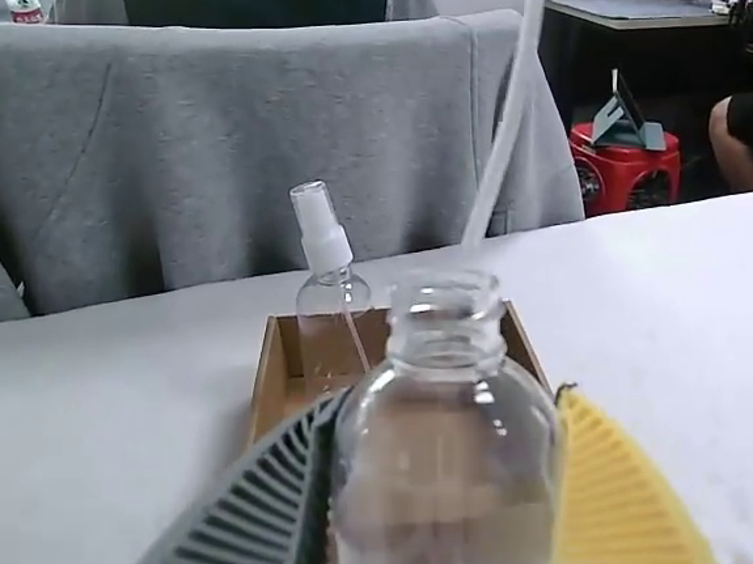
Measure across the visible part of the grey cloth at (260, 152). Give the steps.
True size ≈ 19.0 cm
Edges: (256, 30), (264, 272)
Size in the image = √((264 − 256)² + (272 − 30)²) = 242 px
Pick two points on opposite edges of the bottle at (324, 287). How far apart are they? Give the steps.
True size ≈ 3.8 cm
Edges: (300, 289), (368, 286)
Size in the image = √((368 − 300)² + (289 − 286)²) = 68 px
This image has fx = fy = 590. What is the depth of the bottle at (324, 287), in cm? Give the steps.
Distance = focal length × true size ÷ size in the image = 590 × 3.8 ÷ 68 = 33.0 cm
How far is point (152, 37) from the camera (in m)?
0.401
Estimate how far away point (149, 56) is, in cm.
39.9
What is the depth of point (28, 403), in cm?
39.8
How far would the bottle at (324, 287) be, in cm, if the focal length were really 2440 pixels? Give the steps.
Distance = focal length × true size ÷ size in the image = 2440 × 3.8 ÷ 68 = 136.4 cm
